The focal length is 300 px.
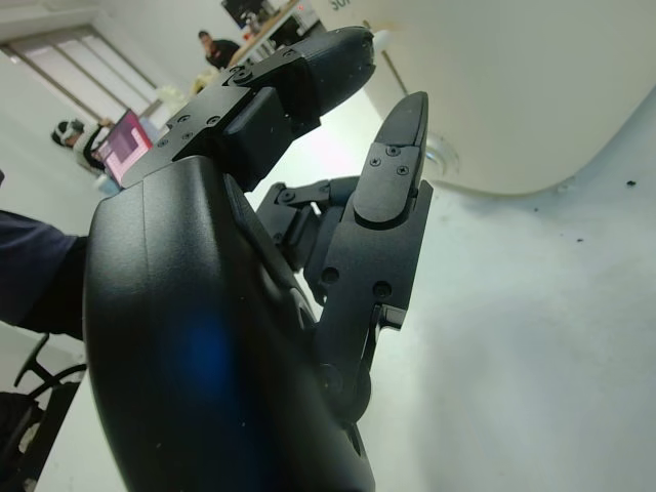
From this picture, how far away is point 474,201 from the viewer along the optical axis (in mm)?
175

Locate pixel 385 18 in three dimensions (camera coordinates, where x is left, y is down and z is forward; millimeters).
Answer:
(-26, -85, 117)

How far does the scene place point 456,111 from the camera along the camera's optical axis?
128mm

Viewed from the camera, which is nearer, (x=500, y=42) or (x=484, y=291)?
(x=500, y=42)

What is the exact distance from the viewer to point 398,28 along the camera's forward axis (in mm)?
116

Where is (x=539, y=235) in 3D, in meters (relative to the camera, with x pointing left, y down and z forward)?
(-0.102, -0.001, 0.141)

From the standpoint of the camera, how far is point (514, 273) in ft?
0.454

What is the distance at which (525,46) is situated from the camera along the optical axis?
10.2 cm

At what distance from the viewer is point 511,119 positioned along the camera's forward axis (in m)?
0.120

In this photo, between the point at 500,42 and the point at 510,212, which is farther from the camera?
the point at 510,212

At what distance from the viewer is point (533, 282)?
0.131m

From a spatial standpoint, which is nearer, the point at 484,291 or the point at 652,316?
the point at 652,316

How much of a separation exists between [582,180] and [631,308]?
6.6cm

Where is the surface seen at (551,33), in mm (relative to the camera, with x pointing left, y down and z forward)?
(-78, -69, 100)

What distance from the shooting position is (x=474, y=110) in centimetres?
12.3

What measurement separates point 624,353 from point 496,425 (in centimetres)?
5.0

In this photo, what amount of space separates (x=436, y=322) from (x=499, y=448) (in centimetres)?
5.4

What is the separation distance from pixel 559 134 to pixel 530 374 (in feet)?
0.315

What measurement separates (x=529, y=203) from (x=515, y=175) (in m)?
0.024

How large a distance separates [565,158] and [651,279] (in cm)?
5.7

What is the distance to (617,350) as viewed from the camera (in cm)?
10.2
